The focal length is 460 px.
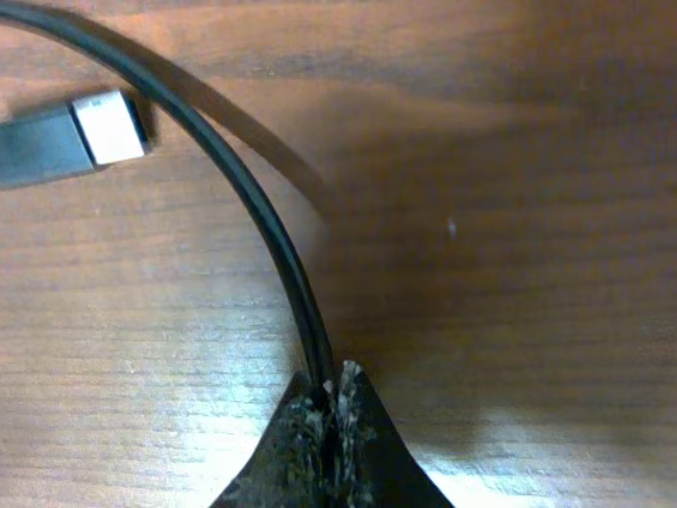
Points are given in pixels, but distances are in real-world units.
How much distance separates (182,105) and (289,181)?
0.094 ft

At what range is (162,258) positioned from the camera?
0.336 ft

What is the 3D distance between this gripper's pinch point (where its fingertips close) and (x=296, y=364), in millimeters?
12

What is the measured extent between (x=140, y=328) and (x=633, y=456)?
4.17 inches

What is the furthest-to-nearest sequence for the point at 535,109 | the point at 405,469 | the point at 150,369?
the point at 150,369 → the point at 535,109 → the point at 405,469

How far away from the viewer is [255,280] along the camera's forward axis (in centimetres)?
9.9

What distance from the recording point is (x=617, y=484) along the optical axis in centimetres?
9.0

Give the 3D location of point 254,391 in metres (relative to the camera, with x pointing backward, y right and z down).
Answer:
(-0.101, -0.019, 0.031)

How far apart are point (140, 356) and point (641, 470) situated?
10.7 cm

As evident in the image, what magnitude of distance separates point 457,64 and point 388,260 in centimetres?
4.0

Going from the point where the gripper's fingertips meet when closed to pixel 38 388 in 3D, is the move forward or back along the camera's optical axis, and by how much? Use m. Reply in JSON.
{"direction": "forward", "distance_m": 0.017}

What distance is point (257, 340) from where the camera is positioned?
100 millimetres

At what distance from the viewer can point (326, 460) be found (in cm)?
6.9

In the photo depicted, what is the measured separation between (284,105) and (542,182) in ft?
0.17

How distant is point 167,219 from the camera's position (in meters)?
0.10

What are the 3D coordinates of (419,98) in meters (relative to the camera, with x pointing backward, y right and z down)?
(-0.089, 0.016, -0.030)

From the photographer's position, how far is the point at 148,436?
0.353 ft

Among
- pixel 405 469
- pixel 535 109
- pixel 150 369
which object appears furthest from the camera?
pixel 150 369

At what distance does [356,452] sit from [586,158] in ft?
0.21

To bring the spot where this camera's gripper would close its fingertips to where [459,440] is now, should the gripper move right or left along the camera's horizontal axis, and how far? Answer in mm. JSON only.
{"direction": "right", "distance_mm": 29}

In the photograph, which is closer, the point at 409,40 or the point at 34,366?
the point at 409,40

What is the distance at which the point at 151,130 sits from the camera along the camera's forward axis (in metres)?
0.10

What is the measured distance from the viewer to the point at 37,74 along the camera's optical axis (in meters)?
0.10

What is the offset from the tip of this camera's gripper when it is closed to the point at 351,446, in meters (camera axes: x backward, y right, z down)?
(0.028, 0.006, -0.006)

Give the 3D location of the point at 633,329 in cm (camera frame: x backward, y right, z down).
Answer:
(-8.7, 5.5, 1.4)

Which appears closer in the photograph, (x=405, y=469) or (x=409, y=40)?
(x=405, y=469)
